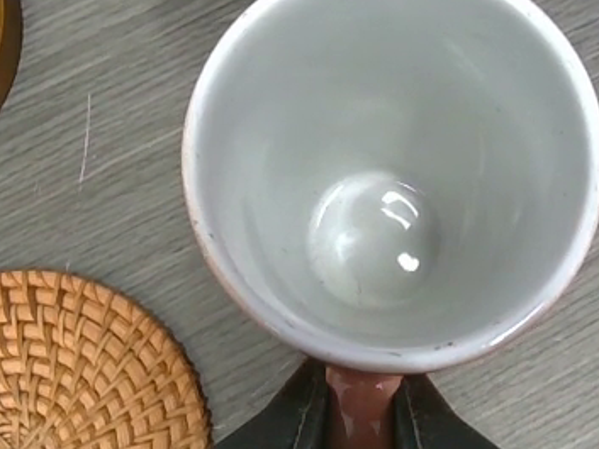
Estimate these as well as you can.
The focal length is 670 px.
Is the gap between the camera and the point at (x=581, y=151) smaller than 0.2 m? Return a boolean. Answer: True
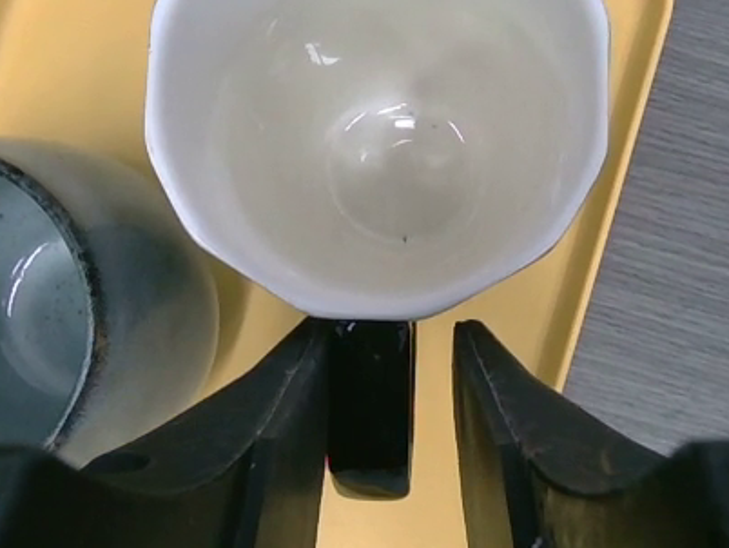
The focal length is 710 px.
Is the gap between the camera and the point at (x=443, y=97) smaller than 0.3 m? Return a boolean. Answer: True
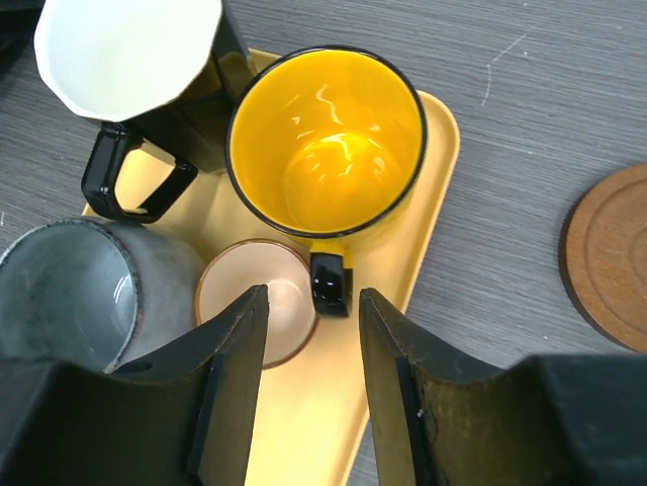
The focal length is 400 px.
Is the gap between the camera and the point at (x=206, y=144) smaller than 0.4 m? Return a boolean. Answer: True
